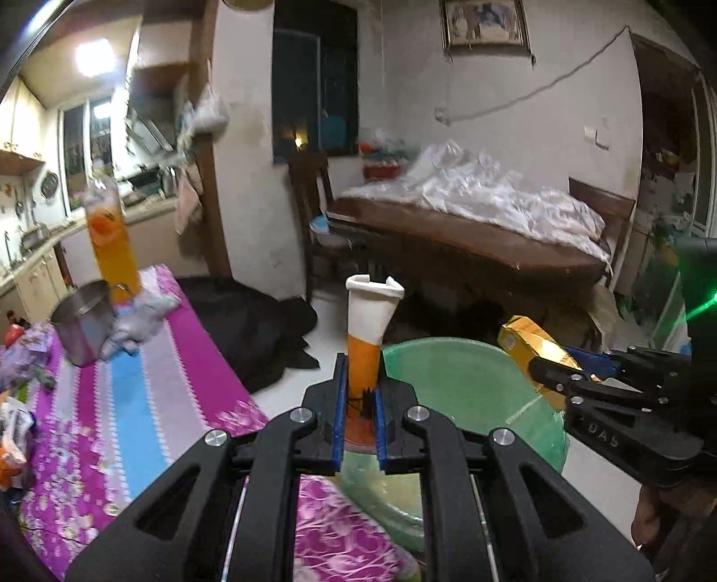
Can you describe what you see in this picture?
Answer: A gripper's jaws hold an orange and white item in a cluttered home, with a patterned cloth on the left, a wooden table behind and a kitchen area in the background.
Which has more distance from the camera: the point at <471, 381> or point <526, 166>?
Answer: point <526, 166>
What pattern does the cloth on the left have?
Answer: It has purple, blue and pale stripes along with floral designs.
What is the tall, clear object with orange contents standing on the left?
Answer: A bottle of orange liquid
